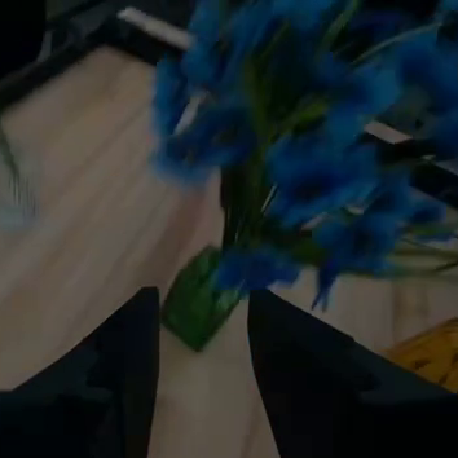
<question>Please estimate how far the yellow vase near (447,352) lies ahead of the gripper tips along its pointing axis.
A) 21.1 centimeters
B) 38.0 centimeters</question>
<answer>A)</answer>
<question>Homework: in the wrist camera image, how far above or below the gripper axis is the yellow vase near (447,352)?
A) up: 16.4 centimeters
B) down: 16.4 centimeters</question>
<answer>B)</answer>
<question>Is the yellow vase near (447,352) leftwards compared to the claw?
A) Yes
B) No</question>
<answer>B)</answer>
